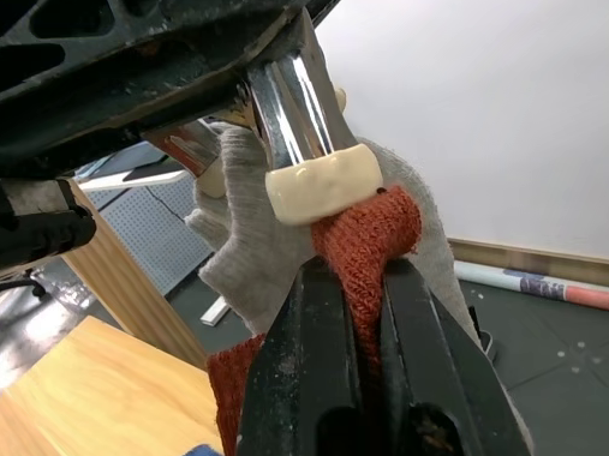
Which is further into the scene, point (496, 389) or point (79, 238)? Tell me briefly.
That would be point (79, 238).
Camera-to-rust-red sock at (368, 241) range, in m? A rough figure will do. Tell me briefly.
0.08 m or so.
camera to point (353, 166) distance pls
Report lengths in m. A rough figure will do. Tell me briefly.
I'd estimate 0.09 m.
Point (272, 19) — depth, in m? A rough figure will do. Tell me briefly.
Roughly 0.09 m from the viewpoint.
